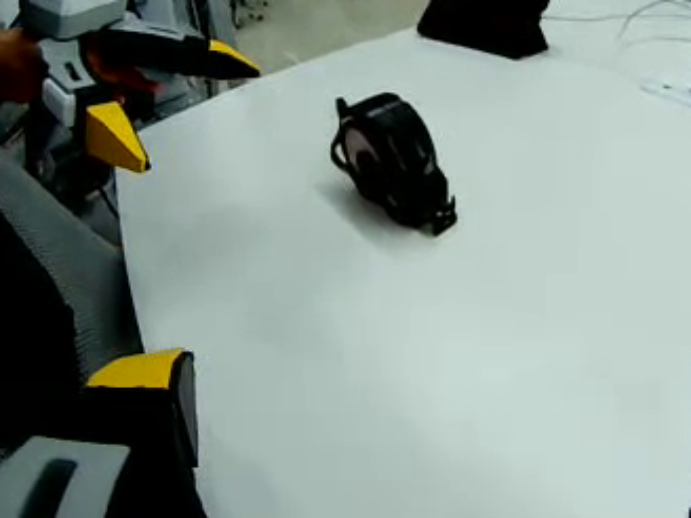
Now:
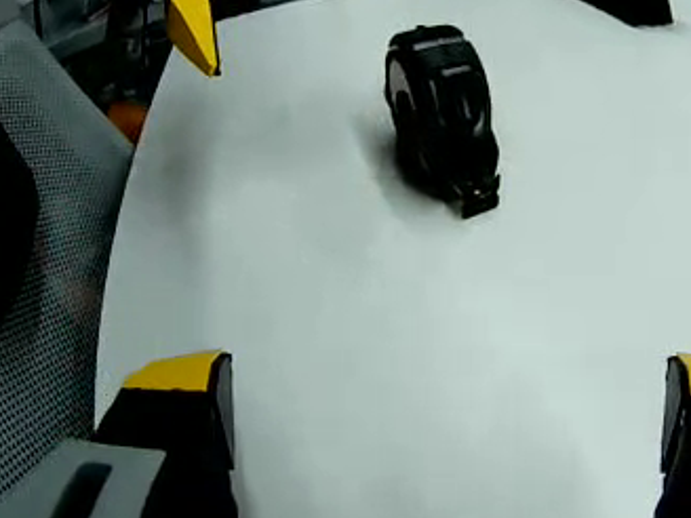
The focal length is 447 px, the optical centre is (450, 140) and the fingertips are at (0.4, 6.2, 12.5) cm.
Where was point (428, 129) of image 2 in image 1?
[393, 175]
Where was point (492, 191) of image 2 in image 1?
[451, 210]
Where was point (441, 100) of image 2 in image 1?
[399, 149]
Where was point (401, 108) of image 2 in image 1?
[363, 164]
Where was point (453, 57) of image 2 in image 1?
[399, 116]
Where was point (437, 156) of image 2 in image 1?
[403, 194]
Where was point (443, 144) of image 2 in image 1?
[407, 183]
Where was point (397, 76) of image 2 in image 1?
[355, 140]
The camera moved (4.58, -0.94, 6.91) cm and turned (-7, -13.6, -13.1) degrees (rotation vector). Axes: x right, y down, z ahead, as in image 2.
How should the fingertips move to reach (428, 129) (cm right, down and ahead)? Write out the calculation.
Match in image 1: (393, 175)
Lens distortion: small
Corrected for the turn = (393, 175) rotated by (7, 13.6, 13.1) degrees = (499, 119)
Shift in x = 499 - 428 = 71 px
Pixels from centre = 499 - 450 = 49 px
Depth = (focal length * move right - pixels from centre * move ahead) / shift = (447 * 4.58 - 49 * 6.91) / 71 = (2047.26 - 338.59) / 71 = 1708.67 / 71 = 24.1 cm
Right of the camera = (x - centre x) * depth / focal length = (428 - 450) * 24.1 / 447 = -1.2 cm
Down from the camera = (y - centre y) * depth / focal length = (129 - 140) * 24.1 / 447 = -0.6 cm
From the fingertips = (right, down, depth) - fingertips = (-1.2, -0.6, 24.1) - (0.4, 6.2, 12.5) = (-1.6, -6.8, 11.6) cm
Between the fingers? no
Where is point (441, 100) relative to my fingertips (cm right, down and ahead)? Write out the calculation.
Match in image 1: (399, 149)
Lens distortion: small
Corrected for the turn = (399, 149) rotated by (7, 13.6, 13.1) degrees = (510, 95)
Shift in x = 510 - 441 = 69 px
Pixels from centre = 510 - 450 = 60 px
Depth = (focal length * move right - pixels from centre * move ahead) / shift = (447 * 4.58 - 60 * 6.91) / 69 = (2047.26 - 414.6) / 69 = 1632.66 / 69 = 23.7 cm
Right of the camera = (x - centre x) * depth / focal length = (441 - 450) * 23.7 / 447 = -0.5 cm
Down from the camera = (y - centre y) * depth / focal length = (100 - 140) * 23.7 / 447 = -2.1 cm
From the fingertips = (right, down, depth) - fingertips = (-0.5, -2.1, 23.7) - (0.4, 6.2, 12.5) = (-0.9, -8.3, 11.2) cm
Between the fingers? no
